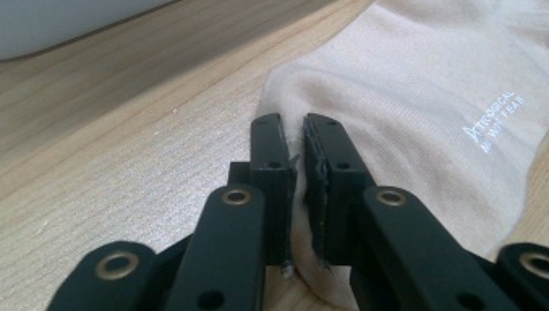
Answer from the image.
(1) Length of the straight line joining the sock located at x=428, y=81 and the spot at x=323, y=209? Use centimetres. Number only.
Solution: 7.8
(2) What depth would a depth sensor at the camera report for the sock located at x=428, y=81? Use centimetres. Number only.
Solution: 13.1
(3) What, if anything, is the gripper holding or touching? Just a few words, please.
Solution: A pale, peach-coloured fabric item
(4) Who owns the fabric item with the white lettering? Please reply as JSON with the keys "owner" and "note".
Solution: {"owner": null, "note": "The photo doesn't show who it belongs to, so I can't tell."}
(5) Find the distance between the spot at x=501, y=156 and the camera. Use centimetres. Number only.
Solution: 11.8
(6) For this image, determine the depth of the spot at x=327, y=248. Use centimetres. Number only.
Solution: 8.3
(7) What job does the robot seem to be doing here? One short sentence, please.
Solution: It seems to be picking up or handling a piece of fabric on a wooden surface.
